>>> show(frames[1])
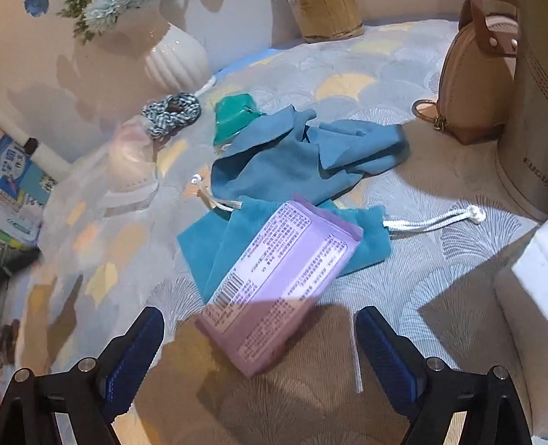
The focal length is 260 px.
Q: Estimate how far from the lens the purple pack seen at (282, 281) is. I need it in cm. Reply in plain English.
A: The z-distance from the camera to the purple pack seen at (282, 281) is 10.7 centimetres.
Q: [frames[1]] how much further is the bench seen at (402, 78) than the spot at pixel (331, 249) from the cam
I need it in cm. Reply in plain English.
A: With the spot at pixel (331, 249) set to zero depth, the bench seen at (402, 78) sits at 7.9 centimetres.
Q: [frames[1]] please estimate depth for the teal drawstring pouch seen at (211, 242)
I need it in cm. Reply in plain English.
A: The distance between the camera and the teal drawstring pouch seen at (211, 242) comes out to 16.2 centimetres.
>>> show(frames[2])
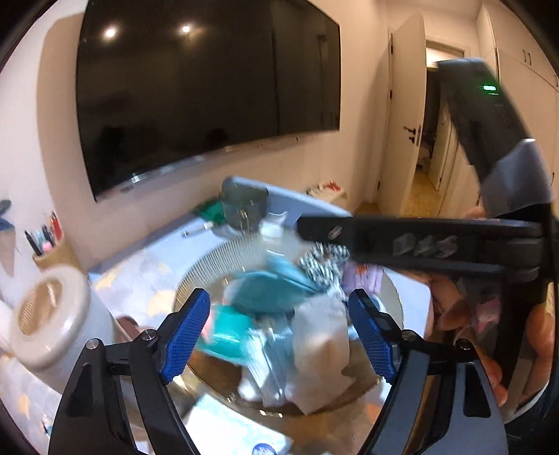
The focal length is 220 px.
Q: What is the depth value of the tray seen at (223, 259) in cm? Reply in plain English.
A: From the lens, the tray seen at (223, 259) is about 30.3 centimetres away.
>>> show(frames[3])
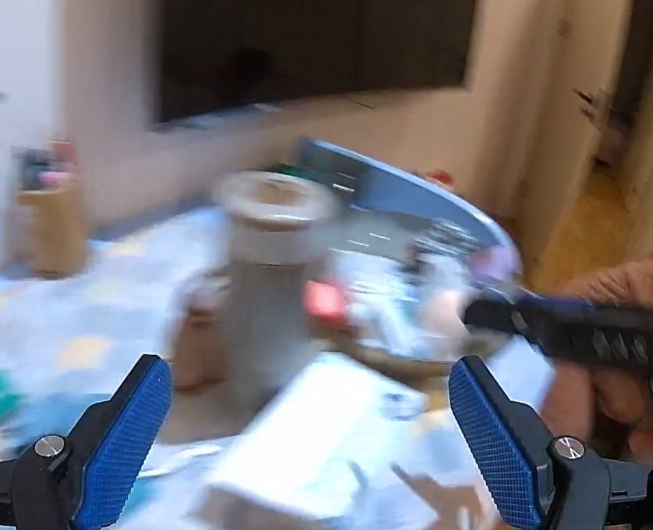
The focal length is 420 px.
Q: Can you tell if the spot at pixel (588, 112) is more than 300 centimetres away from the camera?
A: No.
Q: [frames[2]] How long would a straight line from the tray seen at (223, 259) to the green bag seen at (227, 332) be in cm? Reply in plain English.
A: The real-world distance between the tray seen at (223, 259) and the green bag seen at (227, 332) is approximately 13.9 centimetres.
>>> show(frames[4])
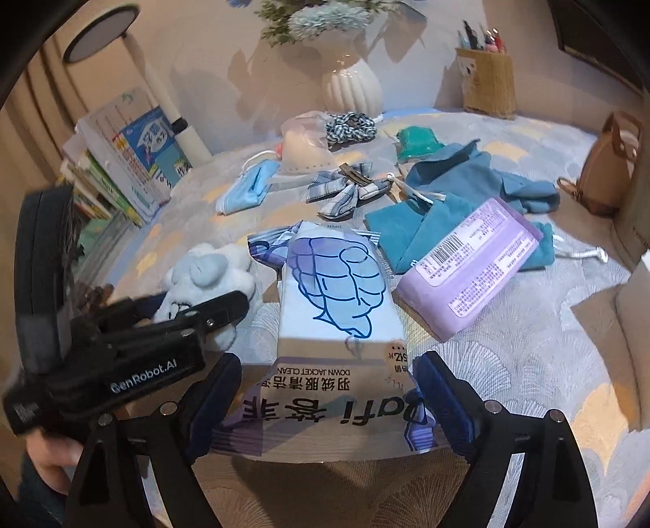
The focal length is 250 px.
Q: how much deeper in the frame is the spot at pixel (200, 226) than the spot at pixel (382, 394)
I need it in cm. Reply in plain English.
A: The offset in depth of the spot at pixel (200, 226) relative to the spot at pixel (382, 394) is 18.8 centimetres.
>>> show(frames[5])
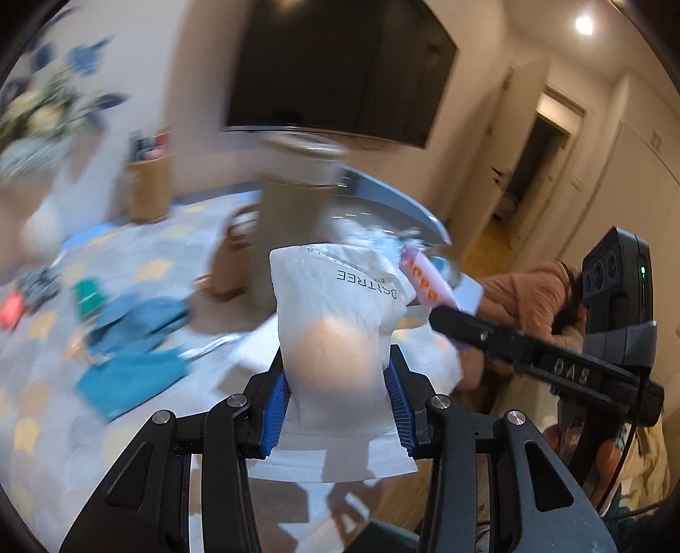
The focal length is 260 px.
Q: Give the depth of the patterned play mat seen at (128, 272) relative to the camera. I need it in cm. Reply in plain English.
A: From where the picture was taken, the patterned play mat seen at (128, 272) is about 26.8 centimetres away.
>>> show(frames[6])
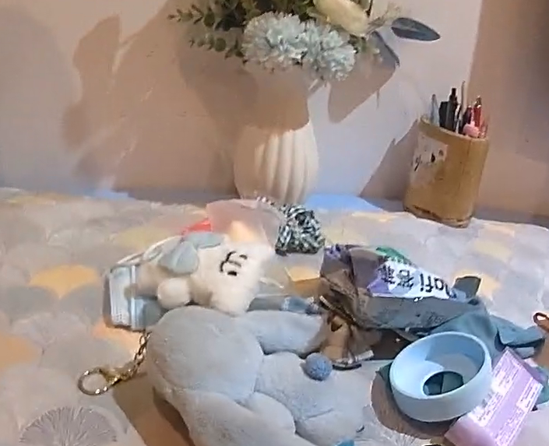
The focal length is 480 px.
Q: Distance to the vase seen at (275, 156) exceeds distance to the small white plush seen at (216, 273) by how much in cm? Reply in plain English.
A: The offset in depth of the vase seen at (275, 156) relative to the small white plush seen at (216, 273) is 16.5 centimetres.
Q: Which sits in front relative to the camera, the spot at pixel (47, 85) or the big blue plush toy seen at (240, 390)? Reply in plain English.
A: Of the spot at pixel (47, 85) and the big blue plush toy seen at (240, 390), the shallower in depth is the big blue plush toy seen at (240, 390).
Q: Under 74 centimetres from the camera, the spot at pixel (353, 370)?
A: Yes.
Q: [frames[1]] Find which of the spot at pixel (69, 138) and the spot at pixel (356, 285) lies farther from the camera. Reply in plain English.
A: Comparing how far the spot at pixel (69, 138) and the spot at pixel (356, 285) are from the camera, the farther is the spot at pixel (69, 138).
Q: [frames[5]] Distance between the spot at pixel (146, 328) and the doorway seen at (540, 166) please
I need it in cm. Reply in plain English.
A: A string stretched from the spot at pixel (146, 328) to the doorway seen at (540, 166) would measure 463.1 centimetres.
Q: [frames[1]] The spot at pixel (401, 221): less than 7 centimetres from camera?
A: No.
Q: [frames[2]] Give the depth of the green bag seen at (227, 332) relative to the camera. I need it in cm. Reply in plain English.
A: The z-distance from the camera to the green bag seen at (227, 332) is 18.0 centimetres.
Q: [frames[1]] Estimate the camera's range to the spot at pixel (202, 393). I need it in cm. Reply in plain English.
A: The image puts the spot at pixel (202, 393) at a depth of 11.5 centimetres.
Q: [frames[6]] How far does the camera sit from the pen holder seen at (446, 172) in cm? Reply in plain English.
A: The z-distance from the camera to the pen holder seen at (446, 172) is 54.3 centimetres.
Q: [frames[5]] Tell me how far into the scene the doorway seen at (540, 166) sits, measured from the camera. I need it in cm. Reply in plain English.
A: Relative to the camera, the doorway seen at (540, 166) sits at a depth of 281.9 centimetres.
